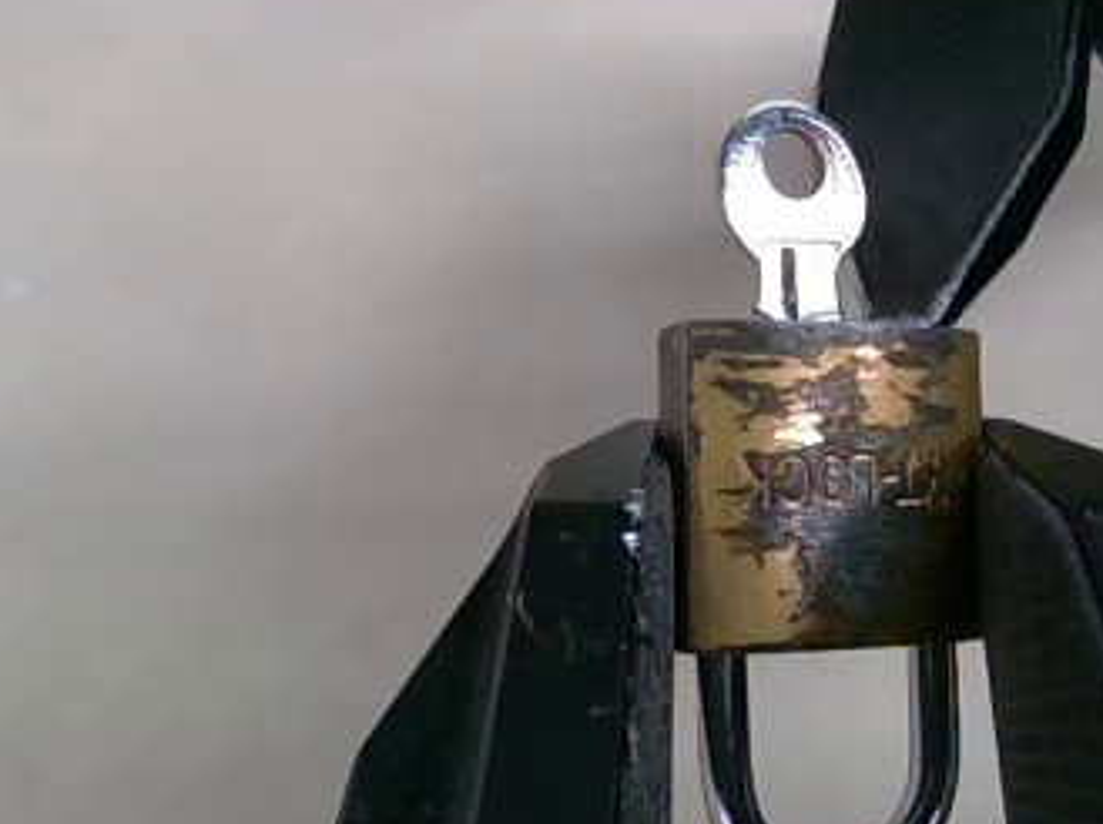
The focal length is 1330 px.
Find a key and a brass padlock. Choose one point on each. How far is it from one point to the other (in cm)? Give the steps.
Key: pixel (792, 206), depth ≈ 10.9 cm
Brass padlock: pixel (819, 487), depth ≈ 9.5 cm
Offset in the image plane ≈ 2.2 cm
Depth offset = 10.9 - 9.5 = 1.4 cm
Distance = √(offset in the image plane² + depth offset²) = √(2.2² + 1.4²) = 2.6 cm
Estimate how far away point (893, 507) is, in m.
0.096
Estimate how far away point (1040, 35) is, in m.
0.132
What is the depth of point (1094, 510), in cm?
7.8
